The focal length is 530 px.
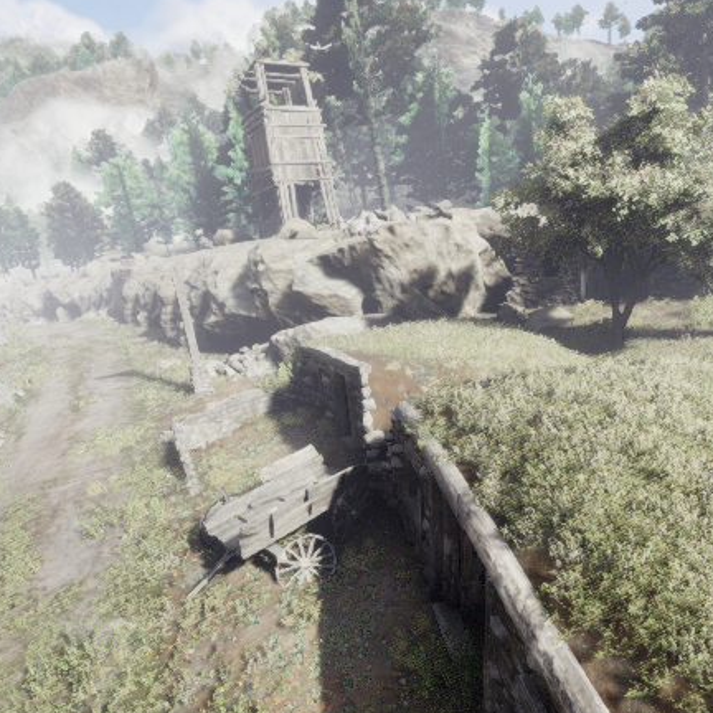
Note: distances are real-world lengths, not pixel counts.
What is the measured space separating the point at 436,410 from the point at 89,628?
7093mm

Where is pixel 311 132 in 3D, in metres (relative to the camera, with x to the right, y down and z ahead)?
(-2.35, -12.31, 29.60)

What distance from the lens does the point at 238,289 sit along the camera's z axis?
82.3ft

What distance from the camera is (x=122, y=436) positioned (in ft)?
55.1

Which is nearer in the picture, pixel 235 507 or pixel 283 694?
pixel 283 694

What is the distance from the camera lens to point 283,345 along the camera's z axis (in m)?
21.9

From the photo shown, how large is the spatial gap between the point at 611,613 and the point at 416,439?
468 cm

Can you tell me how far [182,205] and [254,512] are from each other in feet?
182

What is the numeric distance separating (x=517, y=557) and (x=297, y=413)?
465 inches

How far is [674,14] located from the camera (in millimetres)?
24684

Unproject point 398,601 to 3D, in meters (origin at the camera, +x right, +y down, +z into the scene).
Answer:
(0.77, 4.30, 9.19)

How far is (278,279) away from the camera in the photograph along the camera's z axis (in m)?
22.5

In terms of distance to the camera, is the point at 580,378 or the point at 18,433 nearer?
the point at 580,378

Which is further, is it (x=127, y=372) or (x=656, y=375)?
(x=127, y=372)

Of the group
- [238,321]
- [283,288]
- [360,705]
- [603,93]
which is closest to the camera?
[360,705]

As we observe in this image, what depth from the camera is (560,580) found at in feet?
16.3

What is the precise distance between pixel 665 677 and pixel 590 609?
84 centimetres

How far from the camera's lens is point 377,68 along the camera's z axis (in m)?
32.9

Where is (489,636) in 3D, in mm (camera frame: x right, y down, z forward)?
(1575, 3282, 6035)

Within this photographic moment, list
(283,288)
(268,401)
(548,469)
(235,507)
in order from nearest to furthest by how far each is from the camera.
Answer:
(548,469)
(235,507)
(268,401)
(283,288)

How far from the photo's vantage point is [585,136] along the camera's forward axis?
13444 millimetres

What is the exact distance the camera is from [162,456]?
15.9m

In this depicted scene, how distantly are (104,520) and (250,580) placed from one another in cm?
454
